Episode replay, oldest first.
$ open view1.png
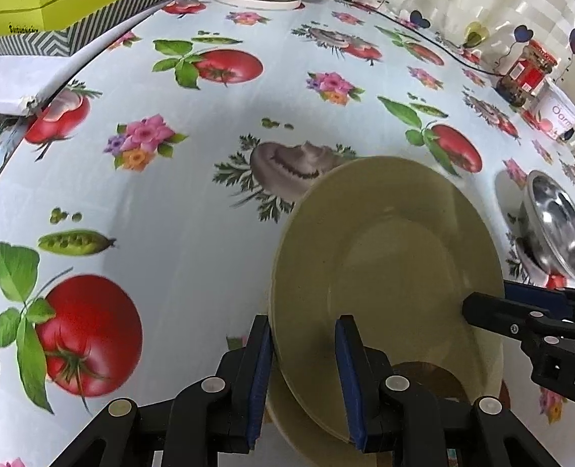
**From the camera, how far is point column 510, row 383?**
~0.165 metres

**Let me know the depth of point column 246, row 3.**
~0.344 metres

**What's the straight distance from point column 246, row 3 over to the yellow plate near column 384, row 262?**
~0.402 metres

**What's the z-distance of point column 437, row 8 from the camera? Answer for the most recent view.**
~0.431 metres

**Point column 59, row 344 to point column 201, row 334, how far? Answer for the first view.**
~0.082 metres

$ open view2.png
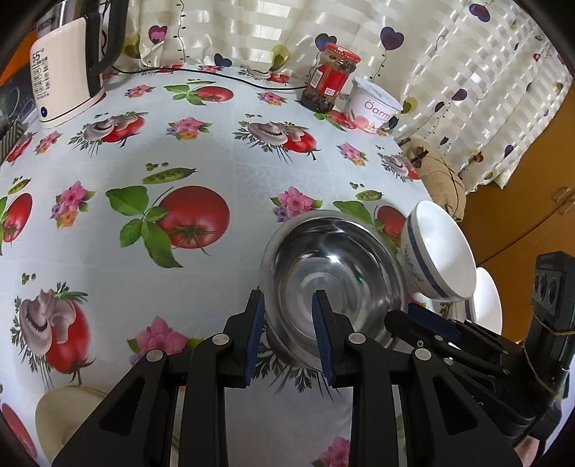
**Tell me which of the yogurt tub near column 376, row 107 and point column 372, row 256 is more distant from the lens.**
The yogurt tub near column 376, row 107

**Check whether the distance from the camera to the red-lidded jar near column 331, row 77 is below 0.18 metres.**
No

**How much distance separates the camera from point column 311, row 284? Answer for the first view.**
~0.128 metres

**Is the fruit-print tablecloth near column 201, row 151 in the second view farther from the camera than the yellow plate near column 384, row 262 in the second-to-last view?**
Yes

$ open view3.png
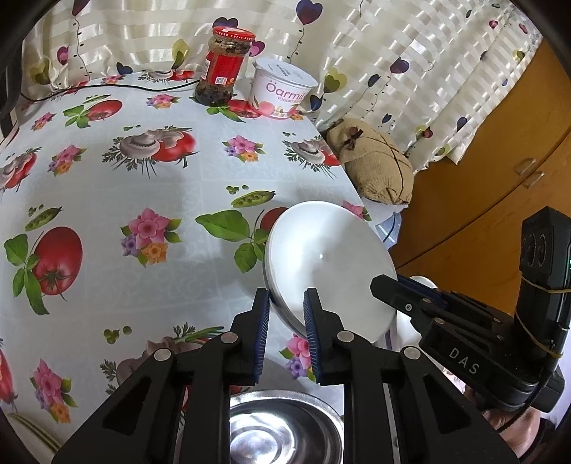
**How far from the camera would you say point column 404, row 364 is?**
~0.058 metres

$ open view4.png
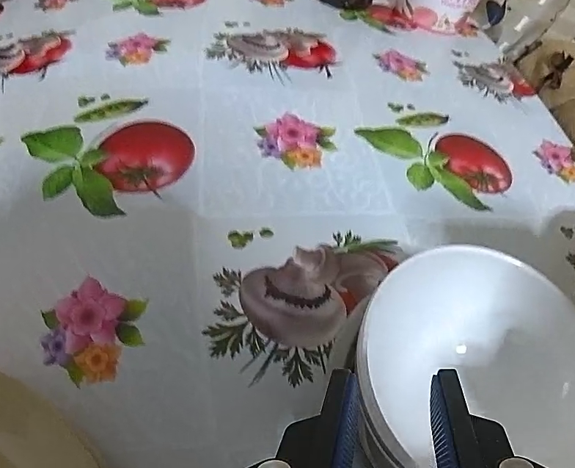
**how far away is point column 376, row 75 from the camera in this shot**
~0.385 metres

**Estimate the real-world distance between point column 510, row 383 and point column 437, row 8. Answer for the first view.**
~0.623 metres

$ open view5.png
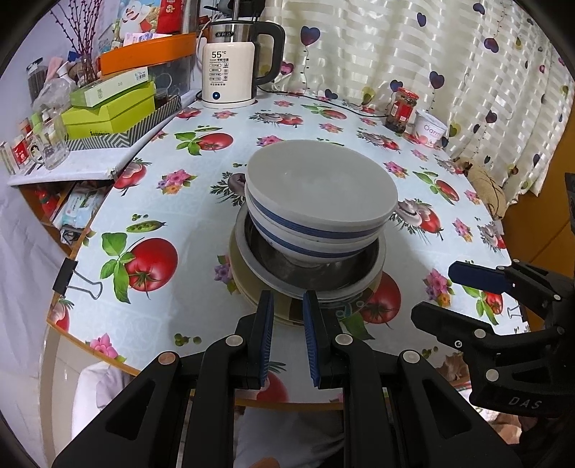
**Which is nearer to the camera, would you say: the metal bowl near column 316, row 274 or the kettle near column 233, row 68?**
The metal bowl

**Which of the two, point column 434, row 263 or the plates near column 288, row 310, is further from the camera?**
Point column 434, row 263

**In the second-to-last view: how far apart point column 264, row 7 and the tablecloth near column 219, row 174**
~0.256 metres

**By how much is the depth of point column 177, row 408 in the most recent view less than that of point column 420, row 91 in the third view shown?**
0.452 metres

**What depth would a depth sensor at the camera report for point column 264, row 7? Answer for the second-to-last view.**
~0.439 metres

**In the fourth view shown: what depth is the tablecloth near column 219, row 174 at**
~0.281 metres

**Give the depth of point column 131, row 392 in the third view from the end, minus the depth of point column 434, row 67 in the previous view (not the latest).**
-0.373 metres

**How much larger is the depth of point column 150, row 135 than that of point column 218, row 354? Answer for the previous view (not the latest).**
~0.083 metres

